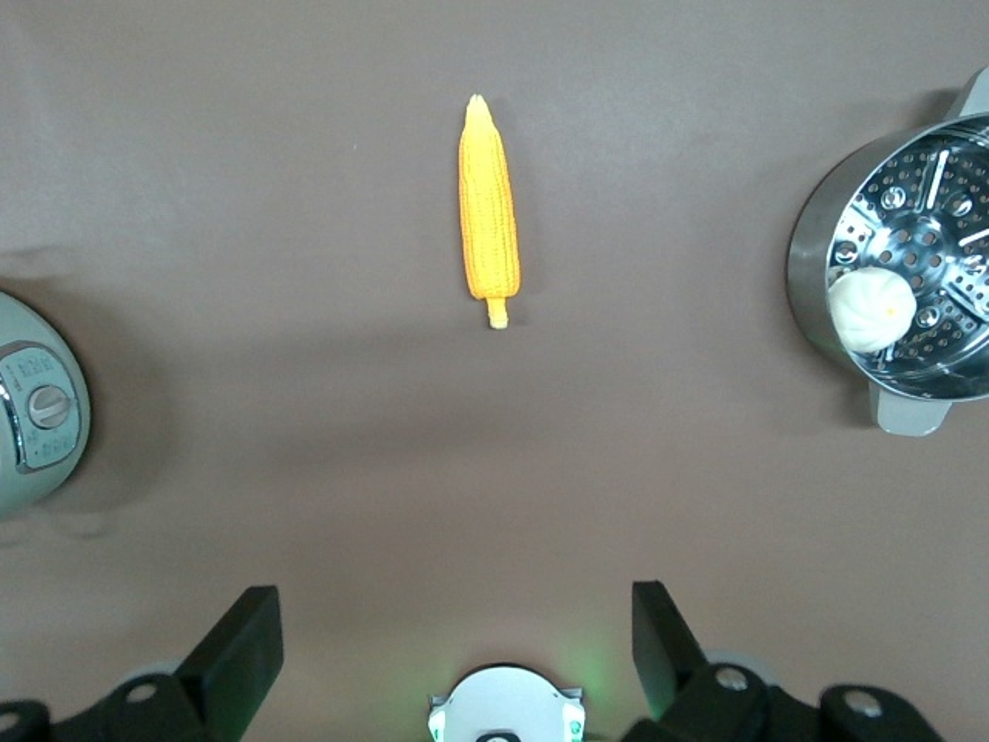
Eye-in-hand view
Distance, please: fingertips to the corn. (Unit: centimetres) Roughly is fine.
43 centimeters.
